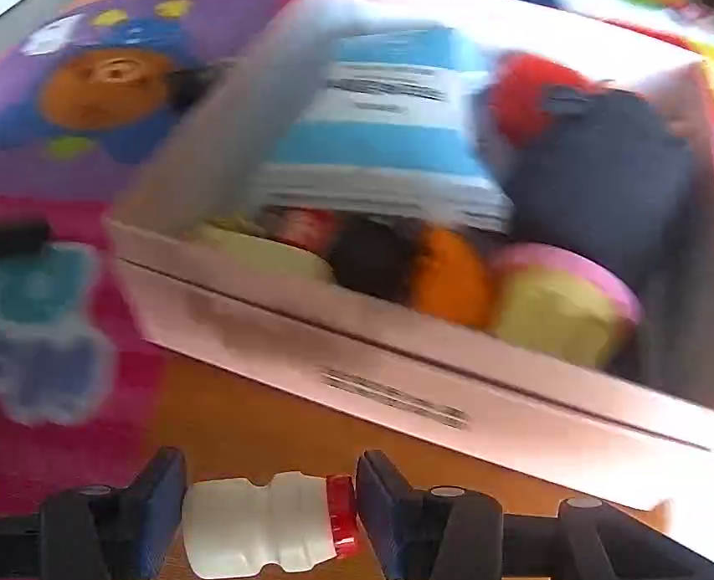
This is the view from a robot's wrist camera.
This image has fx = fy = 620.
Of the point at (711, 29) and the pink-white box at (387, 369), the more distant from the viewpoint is the point at (711, 29).
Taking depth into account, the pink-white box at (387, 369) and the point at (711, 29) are 41.5 cm apart.
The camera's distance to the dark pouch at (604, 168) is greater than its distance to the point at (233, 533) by 8.9 cm.
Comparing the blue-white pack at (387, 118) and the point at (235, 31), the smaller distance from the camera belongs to the blue-white pack at (387, 118).
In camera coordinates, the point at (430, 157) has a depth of 21.7 cm.
